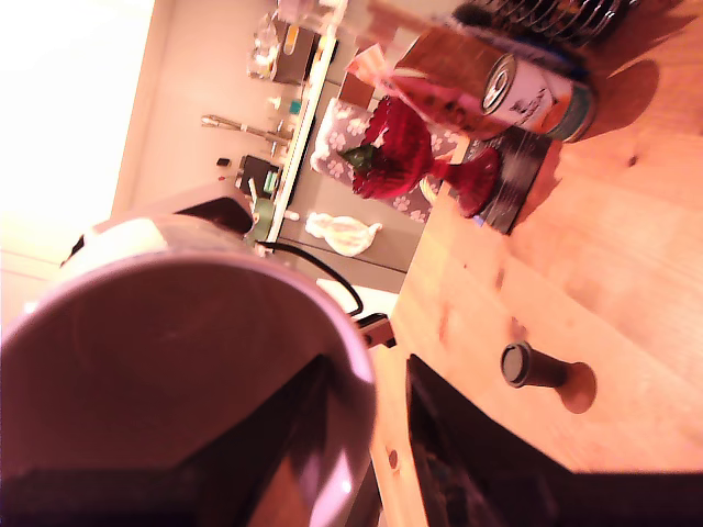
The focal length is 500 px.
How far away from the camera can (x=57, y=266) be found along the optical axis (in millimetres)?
2094

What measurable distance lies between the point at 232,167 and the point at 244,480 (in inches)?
90.61

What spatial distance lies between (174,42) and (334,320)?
2.291 meters

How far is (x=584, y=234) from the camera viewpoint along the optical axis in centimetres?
41.5

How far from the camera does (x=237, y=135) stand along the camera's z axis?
2.222m

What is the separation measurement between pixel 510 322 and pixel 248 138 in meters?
1.961

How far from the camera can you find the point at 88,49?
189.2 centimetres

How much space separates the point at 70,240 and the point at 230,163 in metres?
0.728

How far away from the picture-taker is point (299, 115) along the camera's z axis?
213.9 centimetres

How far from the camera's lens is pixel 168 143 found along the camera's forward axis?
218.2 centimetres

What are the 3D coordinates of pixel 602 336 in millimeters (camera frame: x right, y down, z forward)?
(178, 54, 367)

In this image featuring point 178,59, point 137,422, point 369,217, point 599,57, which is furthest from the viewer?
point 178,59

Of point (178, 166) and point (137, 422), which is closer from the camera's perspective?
point (137, 422)

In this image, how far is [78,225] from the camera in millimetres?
2061

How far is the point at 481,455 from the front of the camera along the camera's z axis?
0.272ft

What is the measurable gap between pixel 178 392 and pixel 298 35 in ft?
6.087

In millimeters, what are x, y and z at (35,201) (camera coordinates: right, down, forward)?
(-1288, -246, 2008)

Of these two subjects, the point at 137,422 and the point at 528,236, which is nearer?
the point at 137,422

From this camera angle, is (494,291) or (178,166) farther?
(178,166)

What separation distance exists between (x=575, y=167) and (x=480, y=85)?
0.434ft

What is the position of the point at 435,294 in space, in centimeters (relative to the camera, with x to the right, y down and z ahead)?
(10.4, 4.3, 67.2)

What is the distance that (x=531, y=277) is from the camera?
1.546 ft

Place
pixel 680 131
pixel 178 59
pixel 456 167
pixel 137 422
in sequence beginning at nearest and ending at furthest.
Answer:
pixel 137 422 → pixel 680 131 → pixel 456 167 → pixel 178 59
